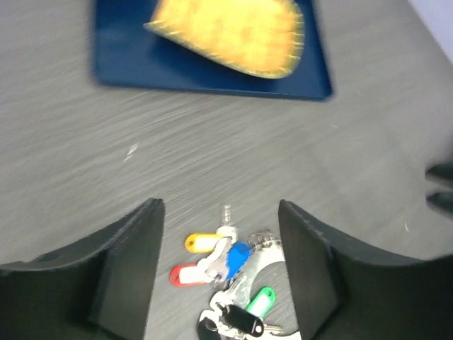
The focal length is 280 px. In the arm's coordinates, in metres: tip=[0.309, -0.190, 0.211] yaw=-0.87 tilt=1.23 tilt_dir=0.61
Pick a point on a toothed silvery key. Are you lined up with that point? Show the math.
Toothed silvery key: pixel (200, 242)
Where the gripper would land if it went straight down: (179, 239)
Error right in the picture ≈ 0.024 m
Error up in the picture ≈ -0.004 m
Picture right, in the arm's axes = (cos(yaw), sin(yaw)) = (cos(-0.87), sin(-0.87)) = (0.645, -0.764)
Picture up, in the arm's axes = (-sin(yaw), cos(yaw)) = (0.764, 0.645)
Move = error right × picture right + error up × picture up = 0.024 × (0.645, -0.764) + (-0.004) × (0.764, 0.645) = (0.012, -0.021) m
New position = tip + move = (0.309, -0.190) + (0.012, -0.021) = (0.321, -0.211) m
Length of the move = √(0.012² + (-0.021)²) = 0.024 m
Lined up (within 0.02 m)? 0.024 ≥ 0.02, so no
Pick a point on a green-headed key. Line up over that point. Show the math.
Green-headed key: pixel (263, 301)
Where the gripper would land if it went straight down: (179, 239)
Error right in the picture ≈ 0.102 m
Error up in the picture ≈ -0.069 m
Picture right, in the arm's axes = (cos(yaw), sin(yaw)) = (cos(-0.87), sin(-0.87)) = (0.645, -0.764)
Picture up, in the arm's axes = (-sin(yaw), cos(yaw)) = (0.764, 0.645)
Move = error right × picture right + error up × picture up = 0.102 × (0.645, -0.764) + (-0.069) × (0.764, 0.645) = (0.013, -0.122) m
New position = tip + move = (0.309, -0.190) + (0.013, -0.122) = (0.322, -0.312) m
Length of the move = √(0.013² + (-0.122)²) = 0.123 m
Lined up before the move (within 0.02 m)? 0.123 ≥ 0.02, so no
